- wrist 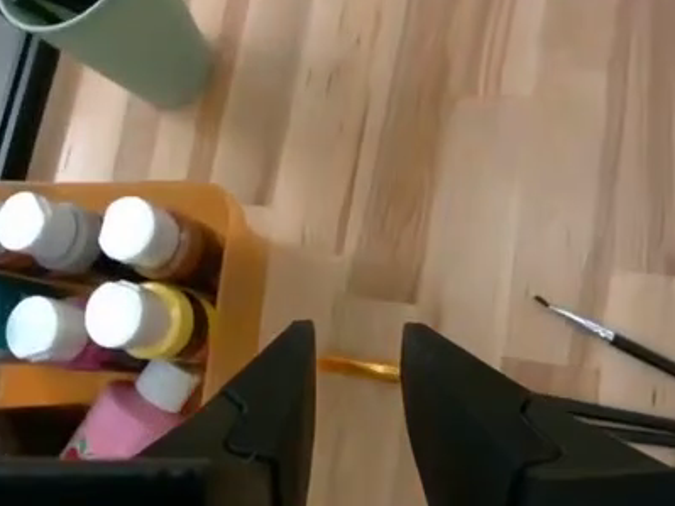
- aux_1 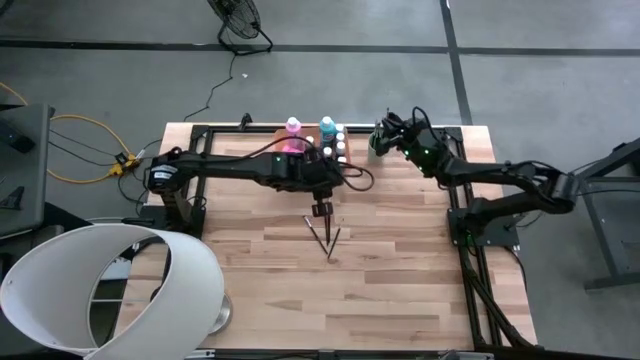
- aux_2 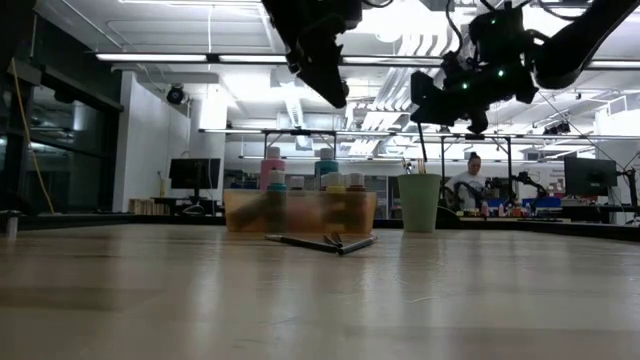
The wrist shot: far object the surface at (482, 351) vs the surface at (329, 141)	surface at (329, 141)
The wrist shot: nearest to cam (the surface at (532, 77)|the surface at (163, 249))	surface at (163, 249)
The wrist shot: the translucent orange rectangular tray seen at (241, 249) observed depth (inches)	10
